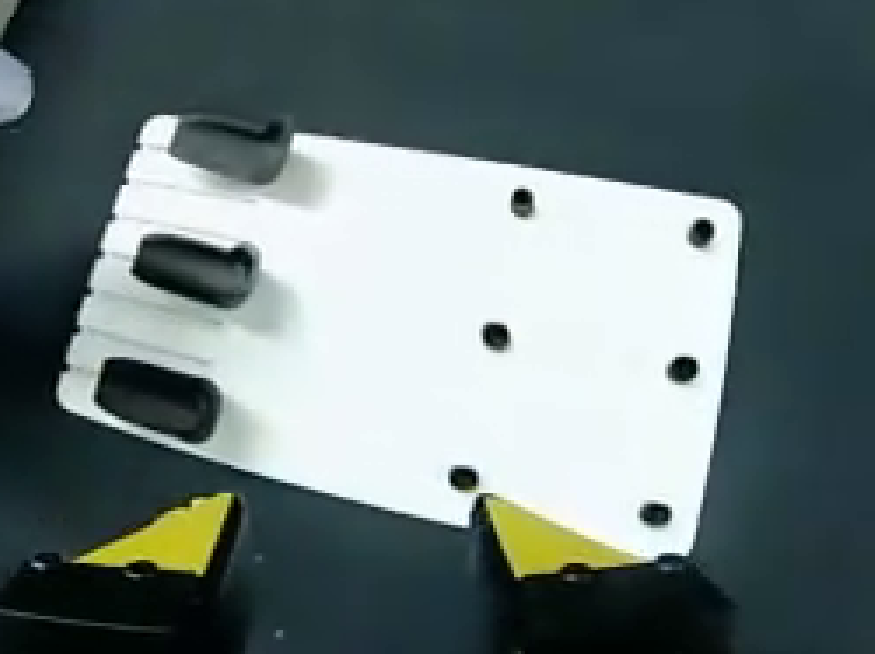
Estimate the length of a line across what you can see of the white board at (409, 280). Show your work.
Physical size ≈ 15.7 cm
Opposite edges: (372, 504), (430, 155)
Apparent size = √((430 - 372)² + (504 - 155)²) = 354 px
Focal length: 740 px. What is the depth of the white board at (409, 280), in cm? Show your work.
Depth = focal length · physical size / apparent size = 740 · 15.7 / 354 = 32.8 cm
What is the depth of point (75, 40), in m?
0.427
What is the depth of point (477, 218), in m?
0.324
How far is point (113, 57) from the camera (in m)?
0.414
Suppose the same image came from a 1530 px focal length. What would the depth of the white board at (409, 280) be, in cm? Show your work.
Depth = focal length · physical size / apparent size = 1530 · 15.7 / 354 = 67.9 cm
